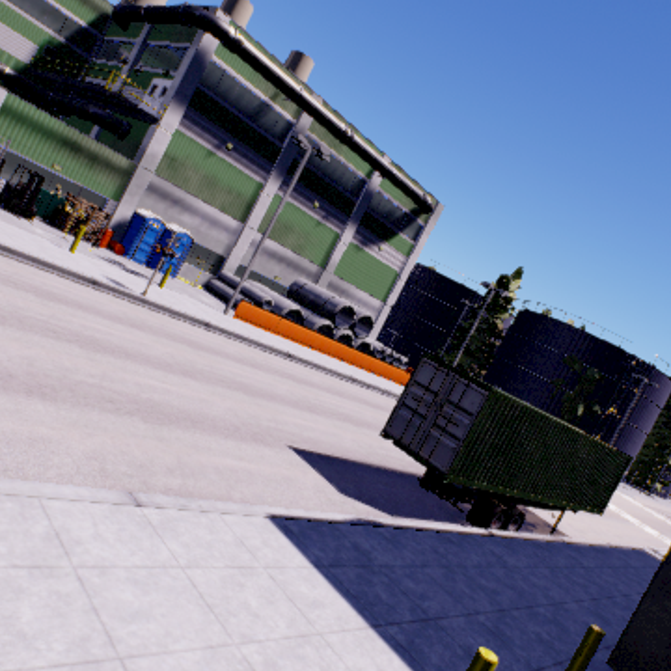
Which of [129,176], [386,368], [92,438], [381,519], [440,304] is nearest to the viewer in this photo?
[92,438]

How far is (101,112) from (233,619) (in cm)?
3698

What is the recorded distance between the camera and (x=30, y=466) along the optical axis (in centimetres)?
810

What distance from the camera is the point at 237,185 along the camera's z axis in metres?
39.7

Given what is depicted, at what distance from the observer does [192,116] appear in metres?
36.3

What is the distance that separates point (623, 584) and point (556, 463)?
4008mm

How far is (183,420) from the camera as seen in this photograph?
12877mm

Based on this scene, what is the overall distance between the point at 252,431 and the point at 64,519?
308 inches

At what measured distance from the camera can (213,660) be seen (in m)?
5.67

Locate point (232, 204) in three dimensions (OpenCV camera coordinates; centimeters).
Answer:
(-667, -861, 3994)

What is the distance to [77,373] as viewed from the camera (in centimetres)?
1250

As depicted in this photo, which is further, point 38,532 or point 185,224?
point 185,224

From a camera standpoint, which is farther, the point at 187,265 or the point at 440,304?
the point at 440,304

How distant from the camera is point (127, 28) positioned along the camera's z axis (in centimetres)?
4366

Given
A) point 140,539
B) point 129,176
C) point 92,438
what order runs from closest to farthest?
point 140,539 < point 92,438 < point 129,176

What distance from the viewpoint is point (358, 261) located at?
48613mm

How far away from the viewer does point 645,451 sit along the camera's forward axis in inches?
2697

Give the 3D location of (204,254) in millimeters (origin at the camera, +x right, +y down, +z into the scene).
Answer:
(-8535, -5325, 40214)

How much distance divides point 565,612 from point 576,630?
743 mm

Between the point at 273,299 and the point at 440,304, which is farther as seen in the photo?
the point at 440,304

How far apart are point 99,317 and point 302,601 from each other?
13.2 metres

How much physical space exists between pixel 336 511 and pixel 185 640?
639cm

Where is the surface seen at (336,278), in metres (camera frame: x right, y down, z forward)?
(0.21, -4.51, 47.83)
